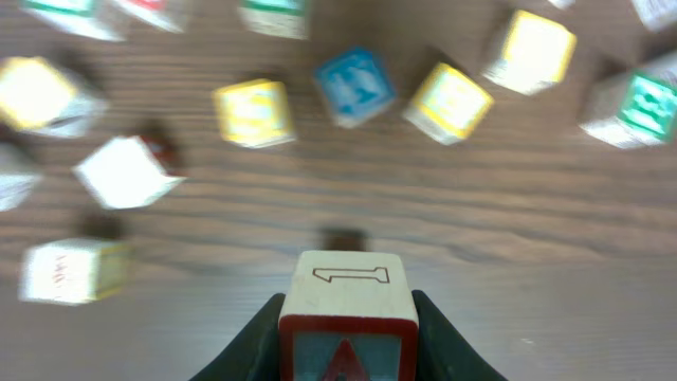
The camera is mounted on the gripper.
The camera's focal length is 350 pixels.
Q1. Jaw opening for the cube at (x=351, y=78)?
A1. around 1.4 inches

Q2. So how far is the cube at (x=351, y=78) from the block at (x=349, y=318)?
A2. around 5.7 inches

